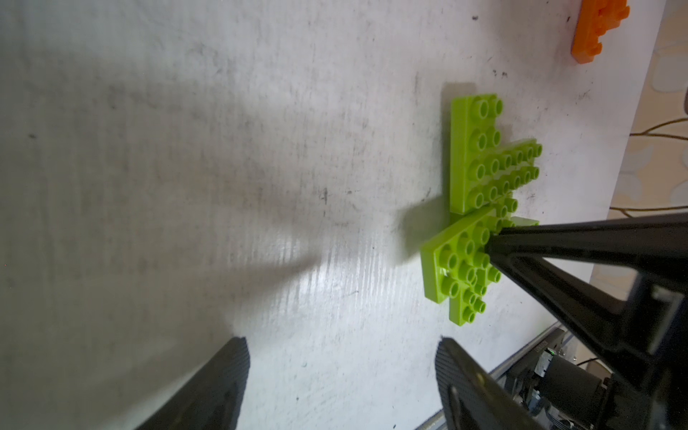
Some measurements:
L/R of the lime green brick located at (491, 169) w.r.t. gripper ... Right
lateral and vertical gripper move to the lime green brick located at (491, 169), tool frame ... Right 8.9 cm, up 4.6 cm
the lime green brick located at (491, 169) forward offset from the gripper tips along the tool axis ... 7.7 cm
